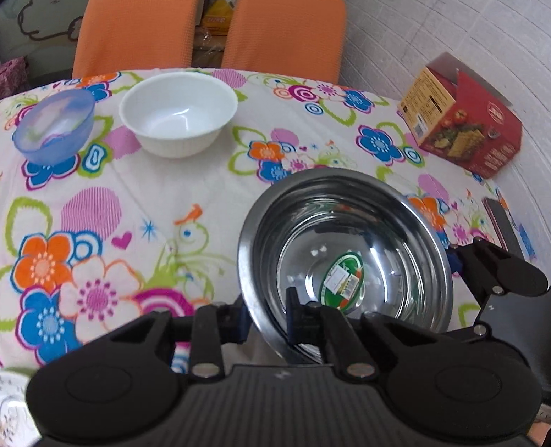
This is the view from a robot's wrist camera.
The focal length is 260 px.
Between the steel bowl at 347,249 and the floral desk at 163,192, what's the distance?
16.5 cm
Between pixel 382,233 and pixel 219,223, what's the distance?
13.3 cm
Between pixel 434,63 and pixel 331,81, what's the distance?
50.0 cm
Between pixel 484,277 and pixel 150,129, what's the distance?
33.0 cm
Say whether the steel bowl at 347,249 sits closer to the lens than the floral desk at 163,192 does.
Yes
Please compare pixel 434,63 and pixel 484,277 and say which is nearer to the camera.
Pixel 484,277
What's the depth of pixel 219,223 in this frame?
22.3 cm
